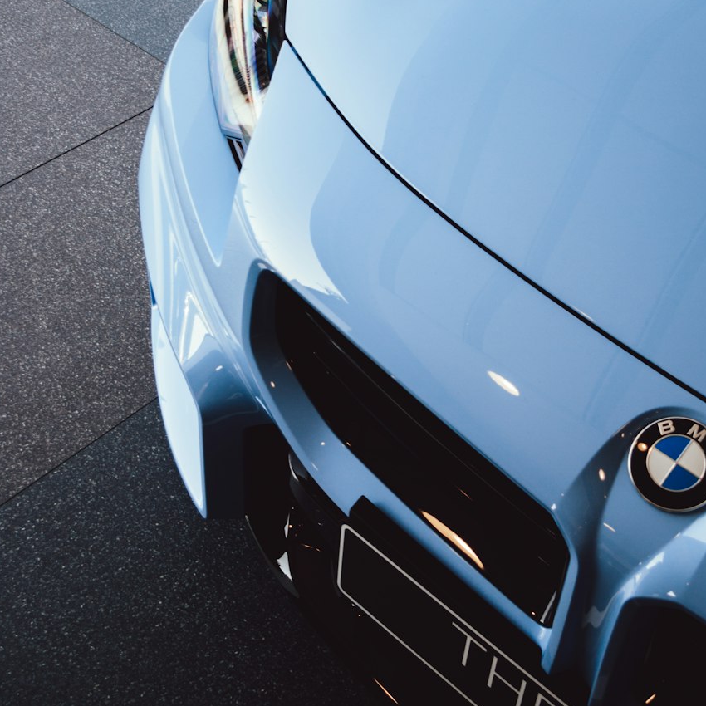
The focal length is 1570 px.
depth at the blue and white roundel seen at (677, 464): 4.3 feet.
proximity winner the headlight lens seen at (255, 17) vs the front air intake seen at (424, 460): The front air intake.
